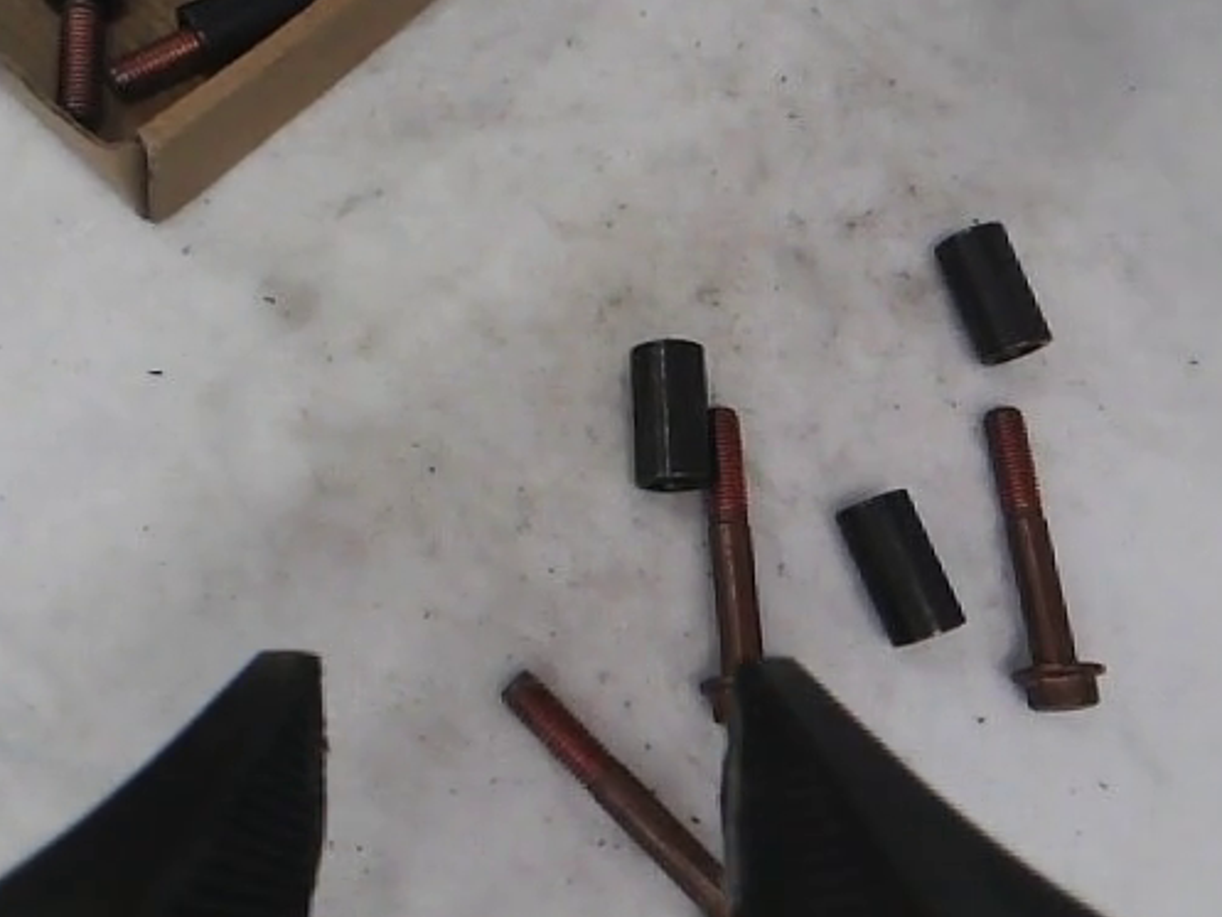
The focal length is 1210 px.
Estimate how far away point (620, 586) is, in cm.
27.9
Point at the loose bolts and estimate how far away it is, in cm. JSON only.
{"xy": [1038, 559], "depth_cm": 29.0}
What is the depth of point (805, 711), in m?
0.103
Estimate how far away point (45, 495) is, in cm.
26.2
